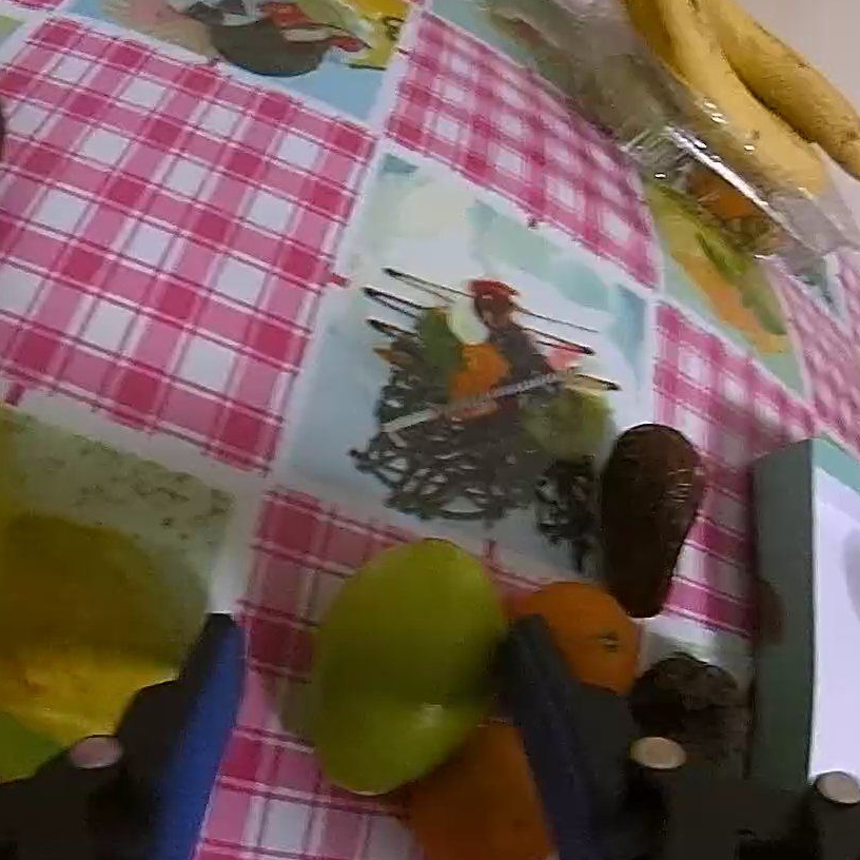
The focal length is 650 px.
Prompt: Suppose a fan blew on the orange seen at x=593, y=631 from the side that faces the centre of the picture. Which way would it get pushed, left or right?
Response: right

Prompt: Reading the image from its right edge, does the orange seen at x=593, y=631 come later than the green fruit seen at x=406, y=641?
Response: no

